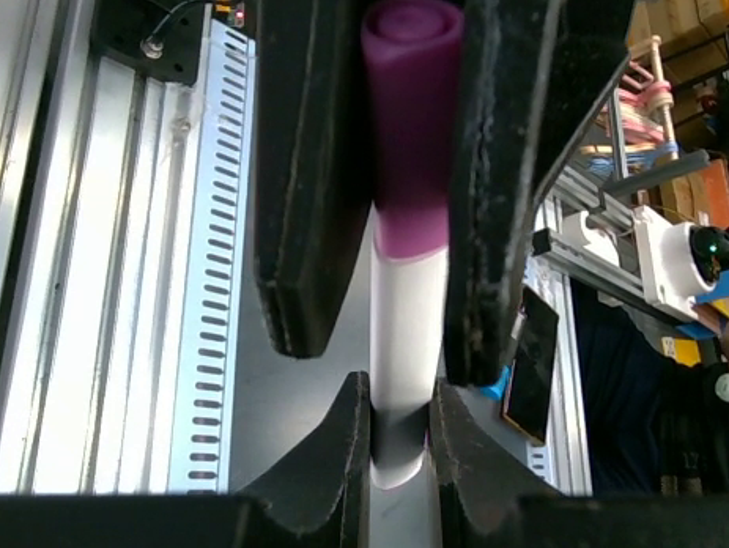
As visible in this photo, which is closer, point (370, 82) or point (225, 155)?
point (370, 82)

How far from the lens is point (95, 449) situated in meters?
0.346

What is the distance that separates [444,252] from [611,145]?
213.9cm

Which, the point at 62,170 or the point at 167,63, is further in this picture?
the point at 167,63

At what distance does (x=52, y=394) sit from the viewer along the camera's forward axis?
1.115ft

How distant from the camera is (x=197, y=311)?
1.347 feet

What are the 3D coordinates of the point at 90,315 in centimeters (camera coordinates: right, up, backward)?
(-15.8, -2.5, -36.6)

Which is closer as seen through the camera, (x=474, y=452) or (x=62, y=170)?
(x=474, y=452)

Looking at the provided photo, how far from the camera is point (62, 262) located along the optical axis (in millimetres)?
365

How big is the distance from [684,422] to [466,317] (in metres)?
1.004

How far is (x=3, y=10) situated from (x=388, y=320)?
39.5 centimetres

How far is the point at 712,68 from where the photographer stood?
10.884ft

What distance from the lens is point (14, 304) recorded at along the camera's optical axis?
34.4cm

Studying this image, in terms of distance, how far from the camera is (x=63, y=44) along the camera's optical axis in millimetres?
409

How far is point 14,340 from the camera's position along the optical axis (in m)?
0.336

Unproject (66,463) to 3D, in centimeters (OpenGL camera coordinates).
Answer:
(-15.8, -10.2, -33.4)

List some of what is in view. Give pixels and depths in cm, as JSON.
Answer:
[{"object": "purple cap", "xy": [411, 123], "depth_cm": 6.6}, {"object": "white pen", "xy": [408, 345], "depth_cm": 10.5}]

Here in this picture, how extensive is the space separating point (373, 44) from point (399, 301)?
4.5 centimetres
